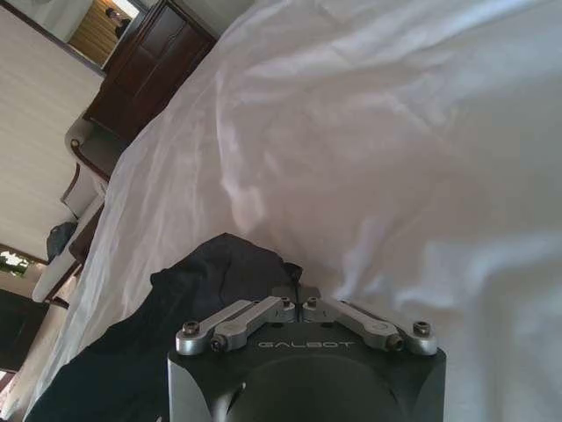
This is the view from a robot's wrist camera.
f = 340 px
In terms of distance to the camera, which is greater: the spot at pixel (x=363, y=280) or the spot at pixel (x=132, y=90)?
The spot at pixel (x=132, y=90)
What depth would a depth sensor at the camera report for the spot at pixel (x=65, y=197) (mm)?
3492 mm
Now find how far the spot at pixel (x=132, y=90) is from the spot at pixel (x=96, y=242). (in mm)
2019 mm
From the camera's point of view, is the spot at pixel (x=281, y=216) more than 200 mm away?
Yes
Which is nearer to the camera, would you say: the spot at pixel (x=96, y=242) or the spot at pixel (x=171, y=45)?
The spot at pixel (x=96, y=242)
please estimate depth for the spot at pixel (x=205, y=134)
(in mm)
720 mm
